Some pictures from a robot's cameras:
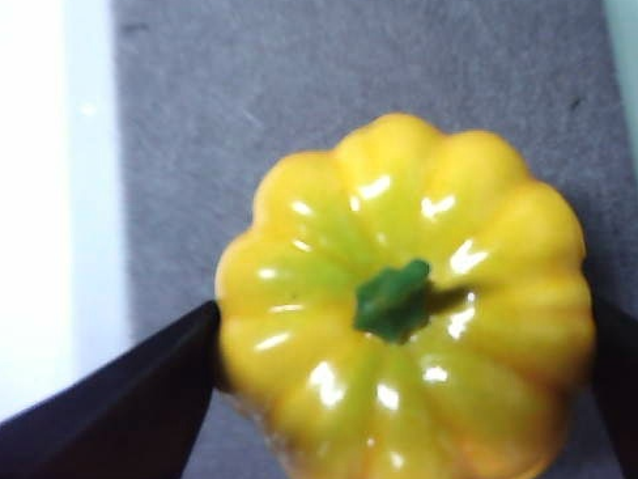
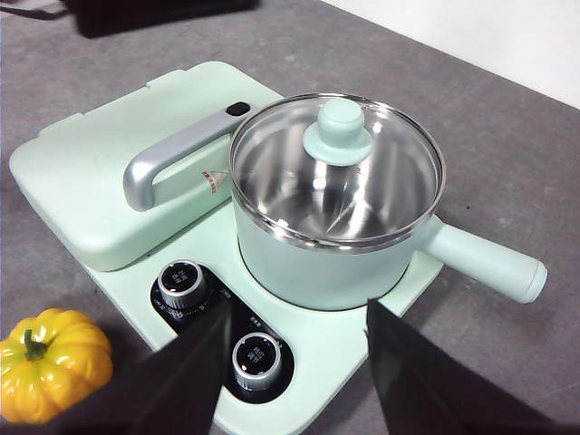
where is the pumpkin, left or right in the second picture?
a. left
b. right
a. left
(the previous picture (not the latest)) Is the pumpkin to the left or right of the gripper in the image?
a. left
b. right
b. right
